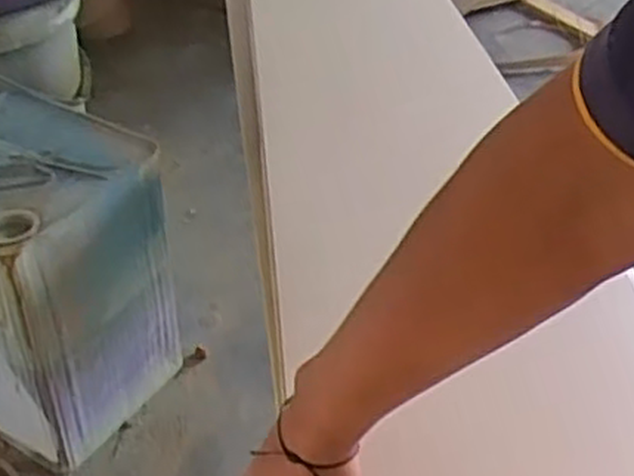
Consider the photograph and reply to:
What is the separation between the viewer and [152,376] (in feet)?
3.608

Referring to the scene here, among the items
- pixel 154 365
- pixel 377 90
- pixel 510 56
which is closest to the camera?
pixel 154 365

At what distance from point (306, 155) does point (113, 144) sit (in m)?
0.485

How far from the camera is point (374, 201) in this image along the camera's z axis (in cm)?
148.3

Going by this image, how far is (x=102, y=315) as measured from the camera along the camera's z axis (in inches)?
38.34

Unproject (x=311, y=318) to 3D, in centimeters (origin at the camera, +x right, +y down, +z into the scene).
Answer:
(-1.1, 14.7, 155.6)

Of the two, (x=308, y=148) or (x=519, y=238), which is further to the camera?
(x=308, y=148)

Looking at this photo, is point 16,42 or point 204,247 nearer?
point 16,42

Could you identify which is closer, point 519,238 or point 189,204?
point 519,238

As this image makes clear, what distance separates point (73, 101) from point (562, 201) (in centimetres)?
108.6

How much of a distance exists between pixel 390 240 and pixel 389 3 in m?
0.424

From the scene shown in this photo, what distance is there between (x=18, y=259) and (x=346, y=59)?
0.642m

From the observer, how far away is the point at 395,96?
1.339 metres

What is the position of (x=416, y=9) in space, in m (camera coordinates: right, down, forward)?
(0.153, -0.351, 1.331)

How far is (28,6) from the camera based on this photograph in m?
1.180

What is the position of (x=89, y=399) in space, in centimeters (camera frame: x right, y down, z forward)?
(-26.8, 19.1, 100.0)

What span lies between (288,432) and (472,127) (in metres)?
1.012

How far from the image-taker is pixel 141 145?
3.114 feet

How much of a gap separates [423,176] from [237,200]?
1.067 ft

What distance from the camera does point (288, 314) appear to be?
1.545 metres

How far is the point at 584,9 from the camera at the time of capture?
6.629ft

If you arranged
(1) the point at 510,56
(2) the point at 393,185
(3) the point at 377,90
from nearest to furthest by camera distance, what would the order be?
(3) the point at 377,90 → (2) the point at 393,185 → (1) the point at 510,56

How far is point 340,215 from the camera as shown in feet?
4.860
